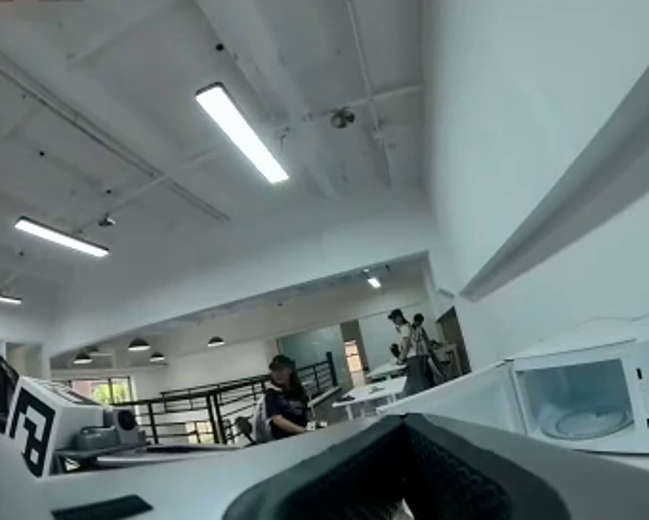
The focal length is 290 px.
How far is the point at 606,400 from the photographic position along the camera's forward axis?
49.1 centimetres

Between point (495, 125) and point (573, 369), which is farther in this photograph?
point (495, 125)

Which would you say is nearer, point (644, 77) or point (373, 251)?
point (644, 77)

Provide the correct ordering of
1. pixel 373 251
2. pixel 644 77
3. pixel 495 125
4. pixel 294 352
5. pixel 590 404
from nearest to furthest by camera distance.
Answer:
pixel 644 77 < pixel 590 404 < pixel 495 125 < pixel 373 251 < pixel 294 352

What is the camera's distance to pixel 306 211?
4.078 meters

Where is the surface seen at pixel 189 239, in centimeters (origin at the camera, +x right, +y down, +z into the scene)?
(-205.0, -31.0, 445.8)

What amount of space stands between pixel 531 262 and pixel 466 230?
0.728 metres

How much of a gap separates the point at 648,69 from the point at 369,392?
2.628m

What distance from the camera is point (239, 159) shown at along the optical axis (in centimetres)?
331.7

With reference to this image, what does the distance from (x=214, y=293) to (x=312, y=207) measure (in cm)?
181.0

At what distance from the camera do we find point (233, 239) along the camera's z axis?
427.7 centimetres

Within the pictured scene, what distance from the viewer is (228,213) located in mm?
4325

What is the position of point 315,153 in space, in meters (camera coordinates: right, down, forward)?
(-0.125, -1.176, 3.211)

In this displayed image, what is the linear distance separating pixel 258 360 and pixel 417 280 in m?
2.782

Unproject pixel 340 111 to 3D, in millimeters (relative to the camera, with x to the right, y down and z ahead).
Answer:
(89, -1216, 2284)

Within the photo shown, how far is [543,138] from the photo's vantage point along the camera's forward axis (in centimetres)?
71.4

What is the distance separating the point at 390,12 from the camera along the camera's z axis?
164.5 centimetres

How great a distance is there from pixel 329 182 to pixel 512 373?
3.424m

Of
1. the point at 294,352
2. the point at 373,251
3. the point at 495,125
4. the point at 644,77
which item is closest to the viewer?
the point at 644,77

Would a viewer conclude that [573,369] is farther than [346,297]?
No

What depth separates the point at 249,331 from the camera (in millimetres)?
4706

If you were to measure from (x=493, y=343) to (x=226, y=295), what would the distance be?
3.449m

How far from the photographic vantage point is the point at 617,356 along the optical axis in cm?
33.7
